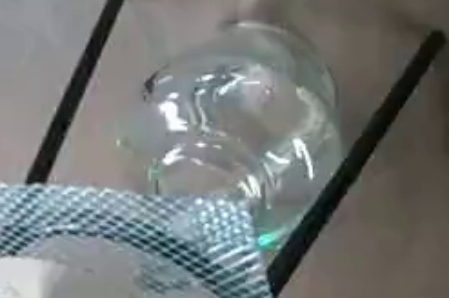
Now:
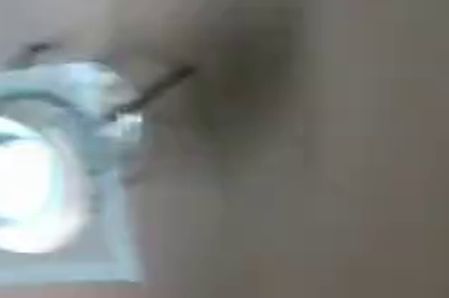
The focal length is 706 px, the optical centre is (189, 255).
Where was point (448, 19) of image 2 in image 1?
out of view
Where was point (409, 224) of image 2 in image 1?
out of view
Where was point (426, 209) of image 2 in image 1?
out of view
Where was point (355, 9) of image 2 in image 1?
out of view
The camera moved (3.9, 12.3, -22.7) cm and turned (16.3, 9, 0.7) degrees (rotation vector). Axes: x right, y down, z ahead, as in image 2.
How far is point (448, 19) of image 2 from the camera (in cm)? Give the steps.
Match in image 1: out of view, so can't triangulate
Estimated depth ≈ 42.6 cm
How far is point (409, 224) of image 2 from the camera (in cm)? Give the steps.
Match in image 1: out of view, so can't triangulate
Estimated depth ≈ 49.1 cm
